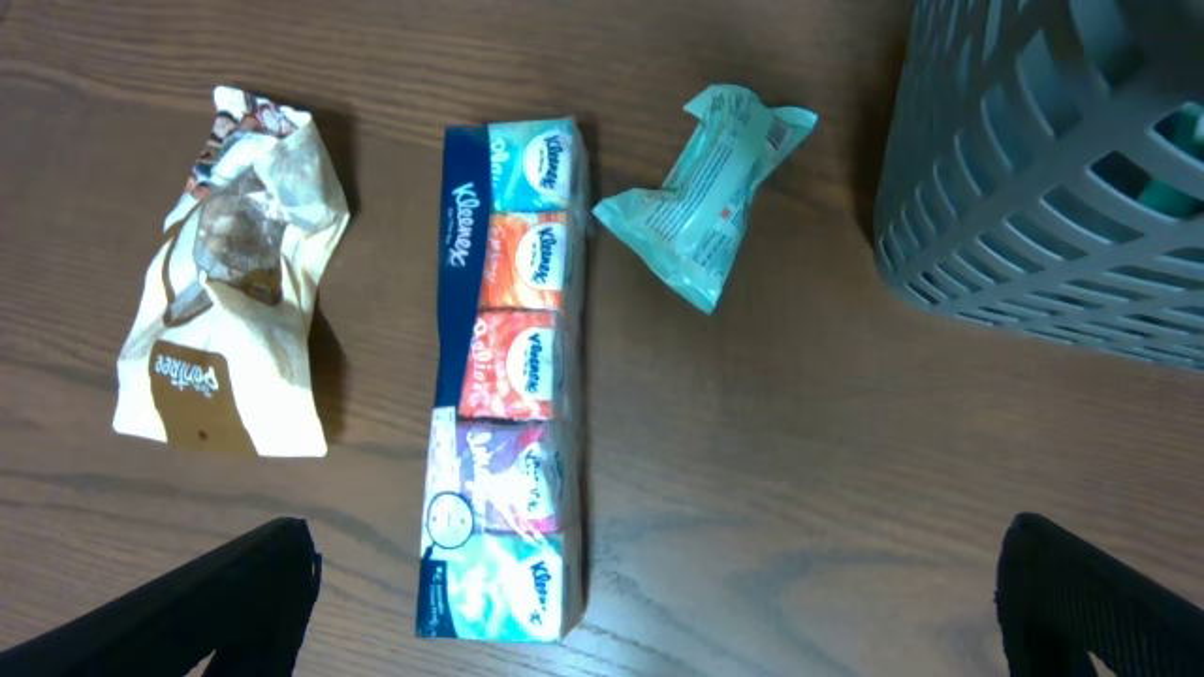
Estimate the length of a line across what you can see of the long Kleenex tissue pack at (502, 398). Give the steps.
Actual size: about 26.2 cm
Endpoints: (499, 640), (506, 123)
Size in the image = sqrt((506 - 499)^2 + (640 - 123)^2) = 517 px
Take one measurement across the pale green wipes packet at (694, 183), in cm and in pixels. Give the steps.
Actual size: about 10.9 cm
Endpoints: (649, 266), (746, 91)
Size in the image = sqrt((746 - 649)^2 + (266 - 91)^2) = 200 px
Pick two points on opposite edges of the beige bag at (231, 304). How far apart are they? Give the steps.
Actual size: about 22.4 cm
Endpoints: (218, 449), (251, 95)
Size in the image = sqrt((251 - 218)^2 + (449 - 95)^2) = 356 px
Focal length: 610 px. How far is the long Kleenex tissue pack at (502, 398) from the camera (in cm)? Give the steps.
Distance from the camera = focal length * actual size / size in the image = 610 * 26.2 / 517 = 30.9 cm
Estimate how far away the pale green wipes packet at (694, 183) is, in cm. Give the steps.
Distance from the camera = focal length * actual size / size in the image = 610 * 10.9 / 200 = 33.2 cm
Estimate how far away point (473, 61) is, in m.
0.398
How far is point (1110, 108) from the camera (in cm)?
13.1
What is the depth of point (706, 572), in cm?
33.6
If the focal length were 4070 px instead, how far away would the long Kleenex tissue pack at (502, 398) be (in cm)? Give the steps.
Distance from the camera = focal length * actual size / size in the image = 4070 * 26.2 / 517 = 206.3 cm
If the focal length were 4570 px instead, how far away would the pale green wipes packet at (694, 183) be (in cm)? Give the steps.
Distance from the camera = focal length * actual size / size in the image = 4570 * 10.9 / 200 = 249.1 cm
